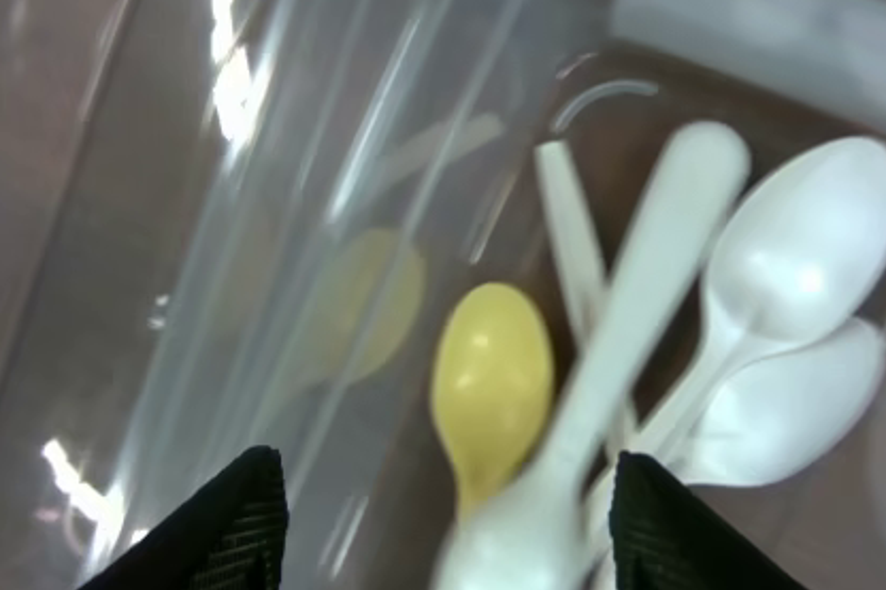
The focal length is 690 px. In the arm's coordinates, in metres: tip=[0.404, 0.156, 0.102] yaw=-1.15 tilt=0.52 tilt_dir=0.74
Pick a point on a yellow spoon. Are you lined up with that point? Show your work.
Yellow spoon: pixel (493, 361)
Going straight down, the gripper lands at: (510, 379)
Offset right in the picture ~ -0.005 m
Offset up in the picture ~ 0.004 m
Picture right, in the arm's axes = (cos(yaw), sin(yaw)) = (cos(-1.15), sin(-1.15)) = (0.408, -0.913)
Picture up, in the arm's axes = (-sin(yaw), cos(yaw)) = (0.913, 0.408)
Move = offset right * picture right + offset up * picture up = -0.005 * (0.408, -0.913) + 0.004 * (0.913, 0.408) = (0.002, 0.006) m
Target = tip + move = (0.404, 0.156) + (0.002, 0.006) = (0.406, 0.162) m
Length of the move = sqrt(0.002**2 + 0.006**2) = 0.006 m
Lined up (within 0.02 m)? 0.006 < 0.02, so yes
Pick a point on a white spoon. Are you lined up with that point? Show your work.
White spoon: pixel (512, 569)
Going straight down, the gripper lands at: (510, 379)
Offset right in the picture ~ 0.001 m
Offset up in the picture ~ -0.051 m
Picture right, in the arm's axes = (cos(yaw), sin(yaw)) = (cos(-1.15), sin(-1.15)) = (0.408, -0.913)
Picture up, in the arm's axes = (-sin(yaw), cos(yaw)) = (0.913, 0.408)
Move = offset right * picture right + offset up * picture up = 0.001 * (0.408, -0.913) + (-0.051) * (0.913, 0.408) = (-0.046, -0.022) m
Target = tip + move = (0.404, 0.156) + (-0.046, -0.022) = (0.358, 0.134) m
Length of the move = sqrt((-0.046)**2 + (-0.022)**2) = 0.051 m
Lined up (within 0.02 m)? 0.051 >= 0.02, so no
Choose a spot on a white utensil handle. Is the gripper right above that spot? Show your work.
White utensil handle: pixel (697, 179)
Going straight down, the gripper lands at: (510, 379)
Offset right in the picture ~ 0.051 m
Offset up in the picture ~ 0.055 m
Picture right, in the arm's axes = (cos(yaw), sin(yaw)) = (cos(-1.15), sin(-1.15)) = (0.408, -0.913)
Picture up, in the arm's axes = (-sin(yaw), cos(yaw)) = (0.913, 0.408)
Move = offset right * picture right + offset up * picture up = 0.051 * (0.408, -0.913) + 0.055 * (0.913, 0.408) = (0.071, -0.024) m
Target = tip + move = (0.404, 0.156) + (0.071, -0.024) = (0.475, 0.132) m
Length of the move = sqrt(0.071**2 + (-0.024)**2) = 0.075 m
Lined up (within 0.02 m)? 0.075 >= 0.02, so no
